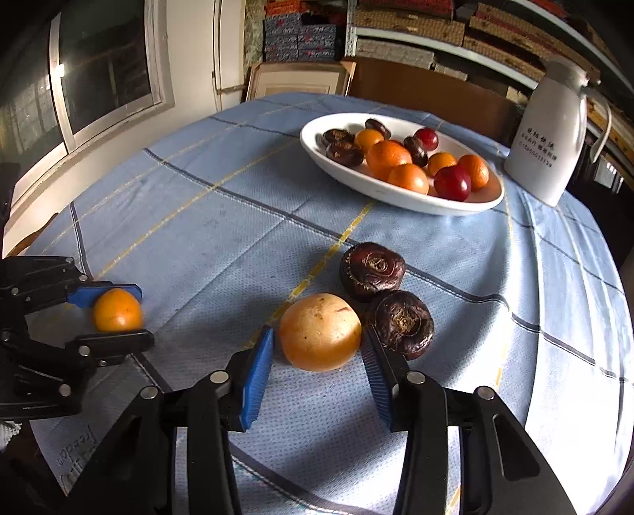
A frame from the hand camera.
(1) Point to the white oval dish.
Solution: column 396, row 198
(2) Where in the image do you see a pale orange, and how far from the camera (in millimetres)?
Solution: column 320, row 332, 109 millimetres
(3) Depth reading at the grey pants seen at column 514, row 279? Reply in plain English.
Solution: The camera can't see the grey pants from here.
